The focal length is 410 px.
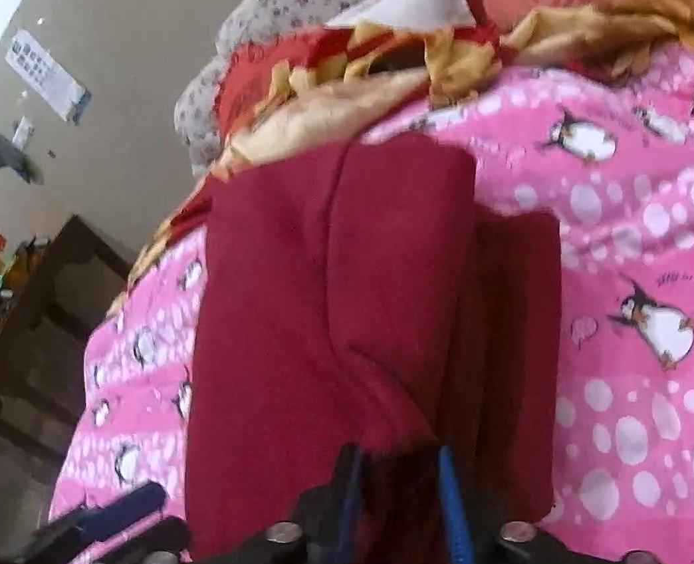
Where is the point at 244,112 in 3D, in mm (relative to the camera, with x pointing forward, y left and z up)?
(787, 218, 357)

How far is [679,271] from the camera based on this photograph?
0.561 feet

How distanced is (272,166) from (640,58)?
1.284 ft

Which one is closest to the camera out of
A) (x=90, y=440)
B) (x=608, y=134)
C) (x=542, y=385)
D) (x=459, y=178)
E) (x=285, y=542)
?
(x=285, y=542)

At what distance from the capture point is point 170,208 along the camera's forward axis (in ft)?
5.310

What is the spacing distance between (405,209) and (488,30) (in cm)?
31.0

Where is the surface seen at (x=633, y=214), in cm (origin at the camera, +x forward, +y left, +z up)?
(19.9, -16.6, 4.8)

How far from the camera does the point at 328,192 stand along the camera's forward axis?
0.221m

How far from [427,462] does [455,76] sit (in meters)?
0.326

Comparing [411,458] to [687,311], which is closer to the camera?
[411,458]

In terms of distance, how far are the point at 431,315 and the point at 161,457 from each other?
318 millimetres

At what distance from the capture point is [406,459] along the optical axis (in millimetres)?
124

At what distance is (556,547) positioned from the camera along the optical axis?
0.059 m

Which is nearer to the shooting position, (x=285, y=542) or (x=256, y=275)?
(x=285, y=542)

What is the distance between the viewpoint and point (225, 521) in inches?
6.92

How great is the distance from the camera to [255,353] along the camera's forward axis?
205mm

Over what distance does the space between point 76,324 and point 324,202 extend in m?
2.653

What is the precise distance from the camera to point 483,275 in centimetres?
18.7

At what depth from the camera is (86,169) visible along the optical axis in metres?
1.490

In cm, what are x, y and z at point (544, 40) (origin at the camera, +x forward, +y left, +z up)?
(34.8, -19.5, 27.0)

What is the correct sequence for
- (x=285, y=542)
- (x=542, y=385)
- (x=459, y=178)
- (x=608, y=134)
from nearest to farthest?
(x=285, y=542) → (x=542, y=385) → (x=459, y=178) → (x=608, y=134)

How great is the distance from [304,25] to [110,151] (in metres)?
1.061
